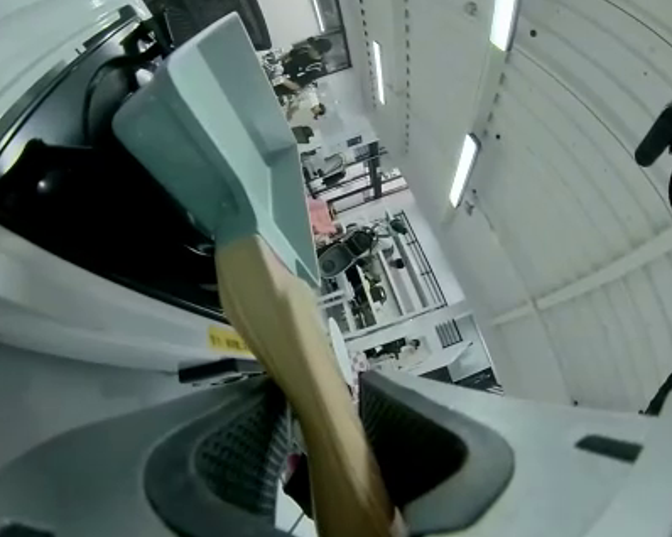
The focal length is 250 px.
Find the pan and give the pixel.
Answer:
(228, 130)

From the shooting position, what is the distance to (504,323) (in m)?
3.408

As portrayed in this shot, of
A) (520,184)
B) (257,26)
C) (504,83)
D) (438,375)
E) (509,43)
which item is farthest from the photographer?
(438,375)

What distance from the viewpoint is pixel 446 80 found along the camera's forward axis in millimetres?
2606

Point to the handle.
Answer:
[296, 367]

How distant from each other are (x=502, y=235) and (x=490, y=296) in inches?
49.47

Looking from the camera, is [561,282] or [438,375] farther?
[438,375]

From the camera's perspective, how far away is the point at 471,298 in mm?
3974

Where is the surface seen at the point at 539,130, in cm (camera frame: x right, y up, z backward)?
(177.6, 115.7, -168.4)

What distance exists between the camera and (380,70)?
3623 millimetres

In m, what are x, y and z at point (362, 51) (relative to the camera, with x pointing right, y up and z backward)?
(0.547, 4.224, -3.973)

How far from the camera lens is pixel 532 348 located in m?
2.865

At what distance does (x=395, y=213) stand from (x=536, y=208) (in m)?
2.610

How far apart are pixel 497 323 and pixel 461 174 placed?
2394 millimetres

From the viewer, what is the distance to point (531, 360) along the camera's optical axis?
2.960 m

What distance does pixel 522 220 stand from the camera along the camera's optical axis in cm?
243.5

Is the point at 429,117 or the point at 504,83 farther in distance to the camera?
the point at 429,117

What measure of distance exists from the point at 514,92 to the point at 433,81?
5.162 ft

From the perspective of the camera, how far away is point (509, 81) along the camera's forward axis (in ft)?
5.616
